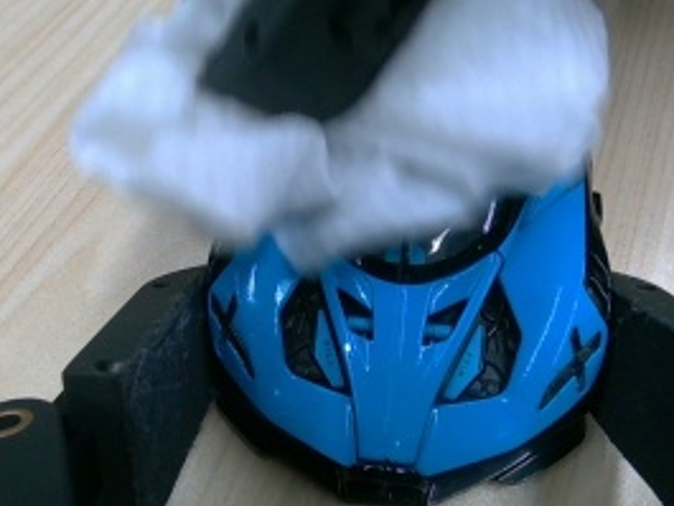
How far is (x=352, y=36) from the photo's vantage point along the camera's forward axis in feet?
0.255

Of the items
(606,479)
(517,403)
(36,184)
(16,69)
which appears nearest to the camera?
(517,403)

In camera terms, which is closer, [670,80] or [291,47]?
[291,47]

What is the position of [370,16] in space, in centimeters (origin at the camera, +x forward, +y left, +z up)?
(7.7, -0.5, 3.3)

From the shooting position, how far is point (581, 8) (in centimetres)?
8.7

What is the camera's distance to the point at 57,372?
0.371ft

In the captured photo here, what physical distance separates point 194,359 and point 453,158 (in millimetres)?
49

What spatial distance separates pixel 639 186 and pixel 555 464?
0.067 metres

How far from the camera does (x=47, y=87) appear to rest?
6.07 inches

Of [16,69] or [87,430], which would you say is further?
[16,69]

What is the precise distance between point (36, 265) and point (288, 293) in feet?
0.248

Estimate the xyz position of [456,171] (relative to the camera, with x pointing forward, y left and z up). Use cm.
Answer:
(8.3, -1.8, 1.2)

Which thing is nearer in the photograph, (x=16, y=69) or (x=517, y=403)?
(x=517, y=403)

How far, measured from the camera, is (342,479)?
3.07 inches

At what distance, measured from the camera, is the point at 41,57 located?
16.1 cm

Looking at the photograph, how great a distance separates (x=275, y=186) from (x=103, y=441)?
4.0 cm

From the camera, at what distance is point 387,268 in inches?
3.17

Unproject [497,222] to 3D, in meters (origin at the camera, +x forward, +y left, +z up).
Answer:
(0.082, -0.024, 0.004)

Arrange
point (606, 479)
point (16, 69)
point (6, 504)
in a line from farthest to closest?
point (16, 69) > point (606, 479) > point (6, 504)

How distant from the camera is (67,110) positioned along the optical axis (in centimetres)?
14.9

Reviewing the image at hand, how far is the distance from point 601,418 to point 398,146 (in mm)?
54

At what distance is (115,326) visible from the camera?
74mm
